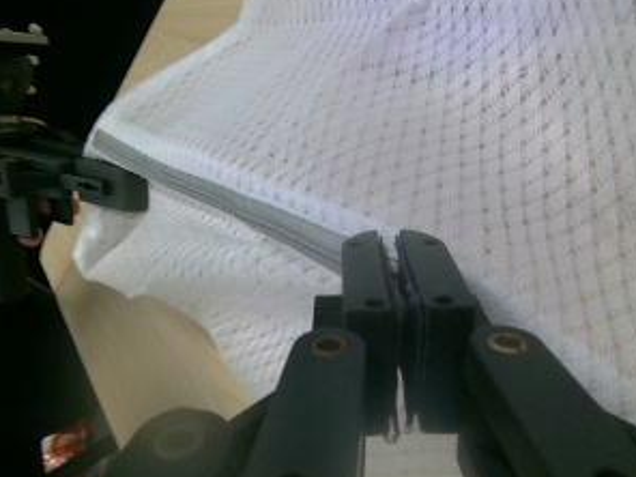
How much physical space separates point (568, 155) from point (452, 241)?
0.149 feet

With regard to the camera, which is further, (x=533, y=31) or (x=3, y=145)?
(x=3, y=145)

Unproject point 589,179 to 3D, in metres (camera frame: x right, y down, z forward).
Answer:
(0.080, -0.017, 0.132)

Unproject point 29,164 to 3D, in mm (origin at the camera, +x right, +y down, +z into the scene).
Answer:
(-128, -33, 215)

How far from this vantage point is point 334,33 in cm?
23.0

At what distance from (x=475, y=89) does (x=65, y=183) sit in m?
0.18

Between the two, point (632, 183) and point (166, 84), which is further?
point (166, 84)

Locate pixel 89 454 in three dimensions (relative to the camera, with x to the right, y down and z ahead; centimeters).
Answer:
(-68.7, 65.1, 143.9)

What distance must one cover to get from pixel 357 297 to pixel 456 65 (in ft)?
0.42

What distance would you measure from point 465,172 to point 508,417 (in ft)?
0.36

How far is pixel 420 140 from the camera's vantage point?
0.17 m

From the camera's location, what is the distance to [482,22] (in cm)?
16.7

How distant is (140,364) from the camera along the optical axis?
29.7 cm

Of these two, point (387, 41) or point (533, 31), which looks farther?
point (387, 41)

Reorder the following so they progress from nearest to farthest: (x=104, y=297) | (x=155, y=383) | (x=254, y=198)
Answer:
(x=254, y=198), (x=155, y=383), (x=104, y=297)

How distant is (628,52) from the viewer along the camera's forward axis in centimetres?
12.9

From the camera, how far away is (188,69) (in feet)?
0.79

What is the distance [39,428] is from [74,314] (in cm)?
126.2

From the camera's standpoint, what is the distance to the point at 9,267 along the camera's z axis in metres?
0.27

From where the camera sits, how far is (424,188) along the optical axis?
155mm

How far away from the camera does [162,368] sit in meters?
0.28

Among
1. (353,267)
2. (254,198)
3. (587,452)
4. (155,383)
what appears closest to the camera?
(587,452)

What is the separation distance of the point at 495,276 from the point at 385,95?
93 mm
